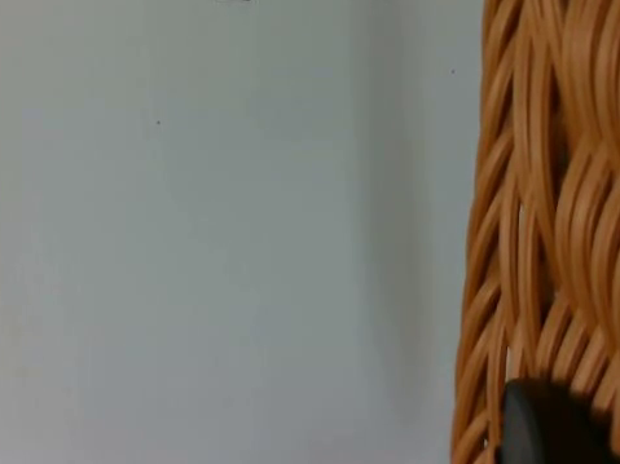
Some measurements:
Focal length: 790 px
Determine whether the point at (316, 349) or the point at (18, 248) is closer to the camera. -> point at (18, 248)
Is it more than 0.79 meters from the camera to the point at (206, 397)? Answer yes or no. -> no
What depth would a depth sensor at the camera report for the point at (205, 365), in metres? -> 0.325
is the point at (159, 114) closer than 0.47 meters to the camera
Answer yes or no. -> yes
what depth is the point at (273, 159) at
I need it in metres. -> 0.326
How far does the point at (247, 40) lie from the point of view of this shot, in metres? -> 0.315
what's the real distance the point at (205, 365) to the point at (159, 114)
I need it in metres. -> 0.104
